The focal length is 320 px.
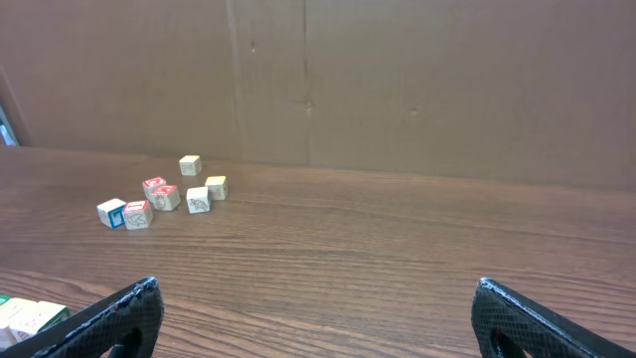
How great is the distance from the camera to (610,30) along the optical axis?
449 millimetres

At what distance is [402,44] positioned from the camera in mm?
522

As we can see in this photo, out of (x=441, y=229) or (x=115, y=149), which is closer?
(x=441, y=229)

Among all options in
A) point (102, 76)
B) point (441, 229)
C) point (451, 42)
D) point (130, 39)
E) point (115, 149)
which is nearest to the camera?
point (441, 229)

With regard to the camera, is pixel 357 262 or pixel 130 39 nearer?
pixel 357 262

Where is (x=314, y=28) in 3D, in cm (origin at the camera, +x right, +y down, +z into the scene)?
(-0.1, -25.4, 54.6)

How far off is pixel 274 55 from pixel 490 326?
1.879 ft

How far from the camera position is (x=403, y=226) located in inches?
17.80

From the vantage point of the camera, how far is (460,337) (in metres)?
0.290

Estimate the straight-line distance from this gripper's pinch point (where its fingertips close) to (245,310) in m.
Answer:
0.260

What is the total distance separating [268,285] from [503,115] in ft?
1.507

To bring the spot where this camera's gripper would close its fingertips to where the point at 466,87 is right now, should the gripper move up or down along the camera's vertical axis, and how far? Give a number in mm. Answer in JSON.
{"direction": "up", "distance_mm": 183}

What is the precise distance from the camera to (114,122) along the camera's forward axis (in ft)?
2.472

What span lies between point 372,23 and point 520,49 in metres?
0.228

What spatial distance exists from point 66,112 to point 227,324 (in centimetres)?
77.8

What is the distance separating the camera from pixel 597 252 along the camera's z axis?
39.1 centimetres

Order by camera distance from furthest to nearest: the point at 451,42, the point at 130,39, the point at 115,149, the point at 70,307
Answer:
the point at 115,149 > the point at 130,39 > the point at 451,42 > the point at 70,307

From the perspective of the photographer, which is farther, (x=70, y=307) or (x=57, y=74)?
(x=57, y=74)

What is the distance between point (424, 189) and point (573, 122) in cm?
25.3

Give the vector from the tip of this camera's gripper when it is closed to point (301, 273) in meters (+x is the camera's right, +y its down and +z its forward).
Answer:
(-0.015, 0.076, 0.276)

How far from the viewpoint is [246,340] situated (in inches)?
11.56

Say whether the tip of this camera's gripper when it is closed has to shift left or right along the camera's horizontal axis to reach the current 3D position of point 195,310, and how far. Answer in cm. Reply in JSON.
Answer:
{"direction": "left", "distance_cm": 12.2}

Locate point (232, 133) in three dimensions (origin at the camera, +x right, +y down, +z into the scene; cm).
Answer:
(-17.3, -9.1, 67.0)

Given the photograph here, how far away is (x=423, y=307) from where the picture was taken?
0.322 m

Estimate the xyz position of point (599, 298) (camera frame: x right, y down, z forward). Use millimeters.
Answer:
(292, 124, 327)

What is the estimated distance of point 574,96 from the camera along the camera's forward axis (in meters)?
0.493

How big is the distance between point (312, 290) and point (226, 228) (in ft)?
0.578
